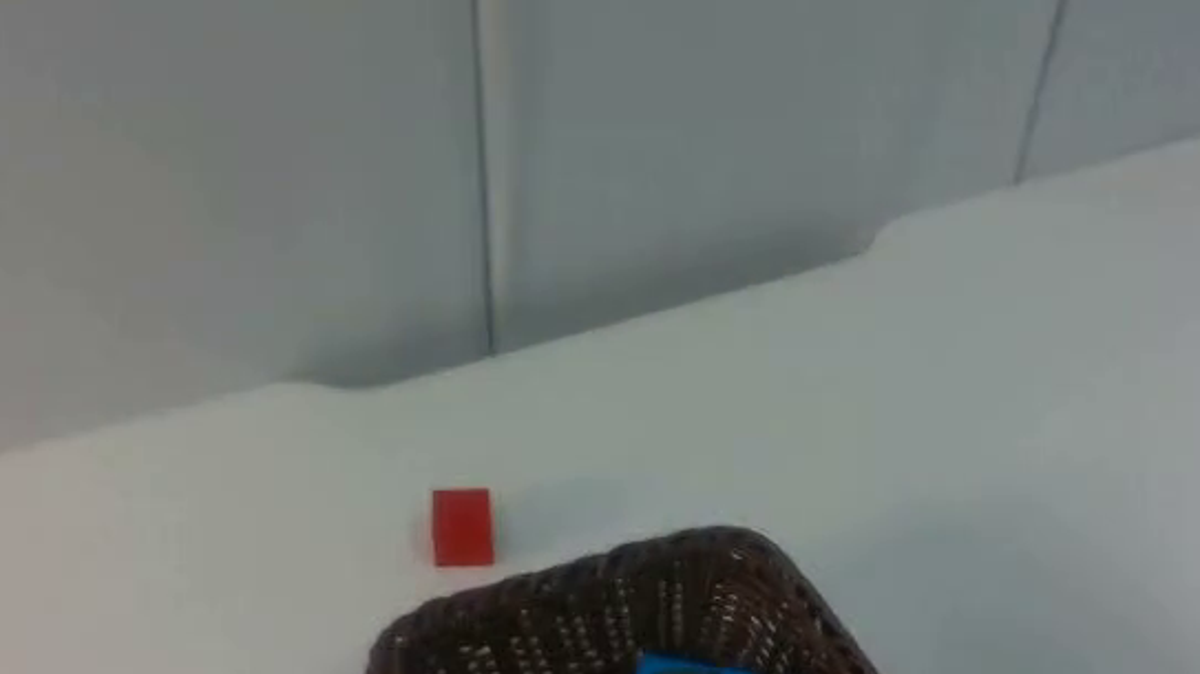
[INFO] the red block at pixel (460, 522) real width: 1.1 inches
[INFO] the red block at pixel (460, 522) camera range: 25.8 inches
